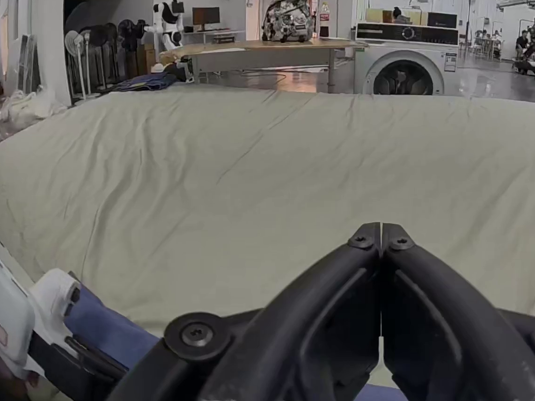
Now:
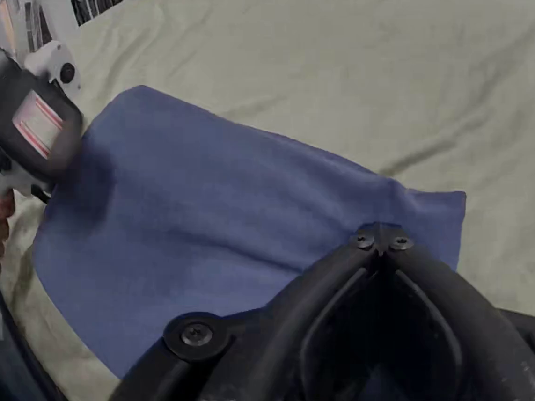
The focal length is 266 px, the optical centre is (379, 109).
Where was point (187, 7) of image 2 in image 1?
[168, 146]
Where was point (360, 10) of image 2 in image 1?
[323, 198]
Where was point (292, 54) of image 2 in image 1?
[260, 256]
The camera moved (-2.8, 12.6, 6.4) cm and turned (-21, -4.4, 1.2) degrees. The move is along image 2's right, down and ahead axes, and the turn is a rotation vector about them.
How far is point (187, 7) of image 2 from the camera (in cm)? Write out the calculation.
Match in image 1: (168, 146)
Lens distortion: too large to triangulate
Depth: about 43.9 cm
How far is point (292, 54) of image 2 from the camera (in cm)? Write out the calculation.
Match in image 1: (260, 256)
Lens distortion: too large to triangulate
Depth: about 26.0 cm
